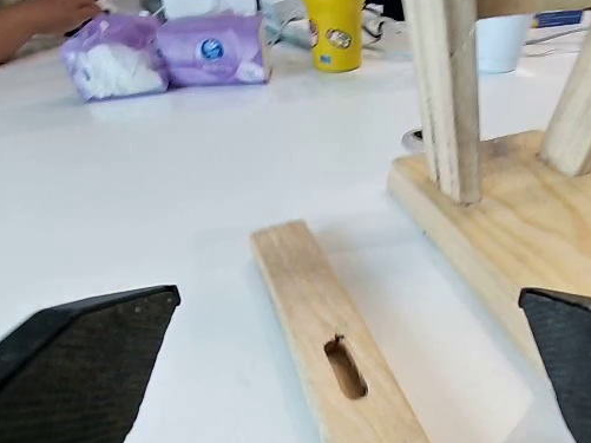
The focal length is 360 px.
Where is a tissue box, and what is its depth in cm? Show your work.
Position in the image: (221, 49)
Endpoints: (160, 52), (267, 47)
Span in the image = √((267 - 160)² + (52 - 47)²) = 107 px
Real span ≈ 12.4 cm
Distance from the camera = focal length · real span / span in the image = 360 · 12.4 / 107 = 41.7 cm
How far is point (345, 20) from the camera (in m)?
0.446
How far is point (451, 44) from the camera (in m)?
0.162
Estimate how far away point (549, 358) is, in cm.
8.3
